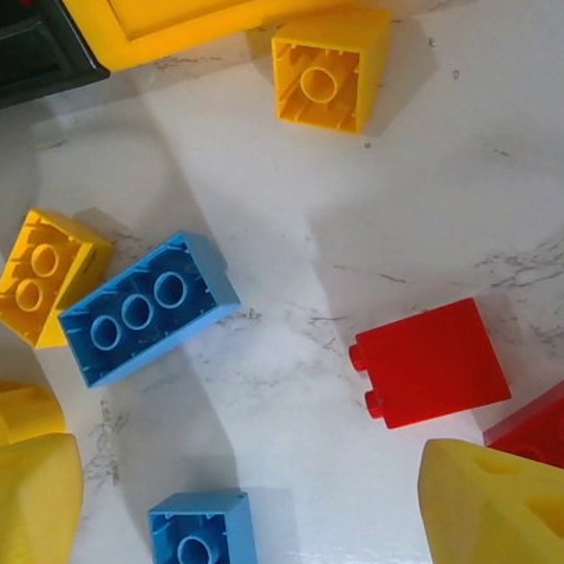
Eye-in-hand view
- From the jaws, how far left or right is the small blue brick near <200, 542>? Answer in millimeters. Just the number. Use signs: + is right.
= -18
- Where does the yellow four-stud brick near <329, 74> sit, left or right, with respect to the gripper?
= right
- What is the depth gap between the gripper fingertips and the long blue brick near <147, 308>, along the approach direction only? Answer in millimeters. Just the number.
= 110
